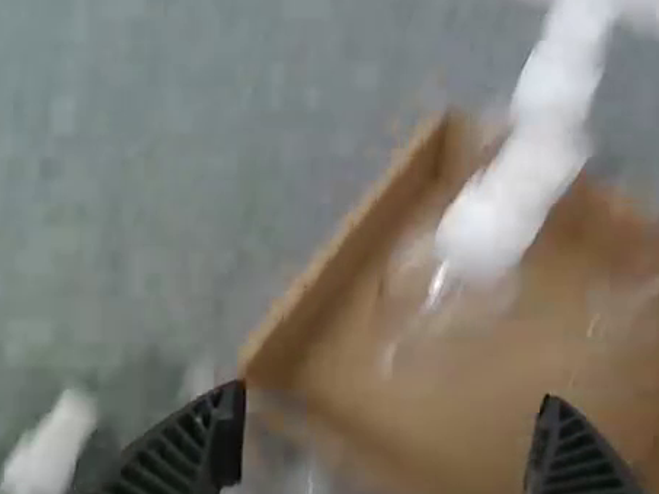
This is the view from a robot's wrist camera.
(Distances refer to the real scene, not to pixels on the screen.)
| the spot at column 569, row 276 to the spot at column 96, row 305 straight line | 8.5 inches |
| the spot at column 378, row 19 or the spot at column 320, row 440 in front | The spot at column 320, row 440 |
| farther item, the spot at column 569, row 276 vs the spot at column 336, row 37 | The spot at column 336, row 37 |
| the spot at column 592, row 385 observed depth | 11.2 inches |
| depth reading for the spot at column 96, row 305 | 11.4 inches |
| range the spot at column 336, row 37 to the spot at column 592, row 385 | 9.5 inches |
